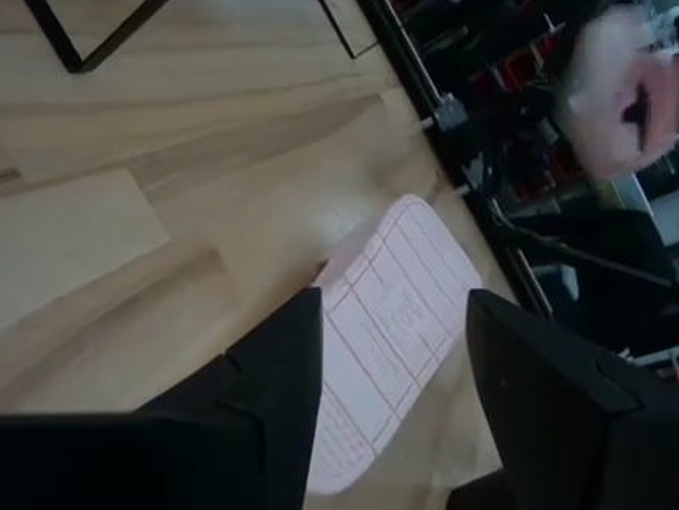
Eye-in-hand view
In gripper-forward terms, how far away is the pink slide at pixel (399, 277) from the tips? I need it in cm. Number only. 18.8
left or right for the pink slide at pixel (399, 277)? right
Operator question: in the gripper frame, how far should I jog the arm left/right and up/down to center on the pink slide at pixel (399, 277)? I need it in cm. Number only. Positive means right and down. [2.0, 8.0]
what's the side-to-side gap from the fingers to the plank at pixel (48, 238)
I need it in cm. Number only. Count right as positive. -12.9
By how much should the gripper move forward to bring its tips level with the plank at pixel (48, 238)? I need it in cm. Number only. 9.1
